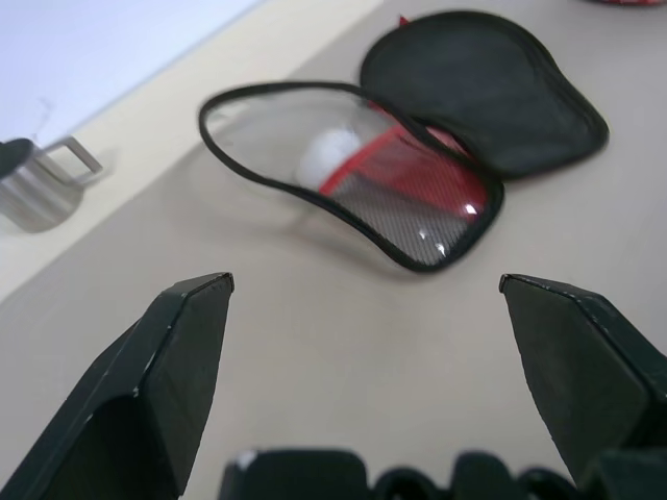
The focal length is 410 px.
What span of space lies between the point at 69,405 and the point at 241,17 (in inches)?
24.19

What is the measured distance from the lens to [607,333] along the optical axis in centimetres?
6.7

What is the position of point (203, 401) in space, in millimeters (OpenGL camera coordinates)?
(-25, -29, -81)

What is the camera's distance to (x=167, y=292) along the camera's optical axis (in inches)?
3.07

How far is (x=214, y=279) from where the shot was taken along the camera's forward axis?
3.66 inches

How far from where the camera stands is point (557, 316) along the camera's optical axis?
0.263 ft

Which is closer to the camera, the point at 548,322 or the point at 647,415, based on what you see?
the point at 647,415

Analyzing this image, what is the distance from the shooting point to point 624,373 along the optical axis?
0.062 metres

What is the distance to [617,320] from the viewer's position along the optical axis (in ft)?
0.231

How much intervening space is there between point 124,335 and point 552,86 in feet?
1.233

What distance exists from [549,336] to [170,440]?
7.3 centimetres

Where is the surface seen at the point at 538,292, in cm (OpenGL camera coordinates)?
(4.4, -0.9, -8.8)

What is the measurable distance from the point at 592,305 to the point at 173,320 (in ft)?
0.242

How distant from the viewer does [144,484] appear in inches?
2.50

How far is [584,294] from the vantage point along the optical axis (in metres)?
0.078

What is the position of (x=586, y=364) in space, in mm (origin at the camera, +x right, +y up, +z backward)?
(44, -19, -70)

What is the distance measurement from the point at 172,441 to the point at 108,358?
0.017 meters

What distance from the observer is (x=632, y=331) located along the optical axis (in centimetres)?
6.8

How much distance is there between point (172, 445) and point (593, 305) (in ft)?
0.250
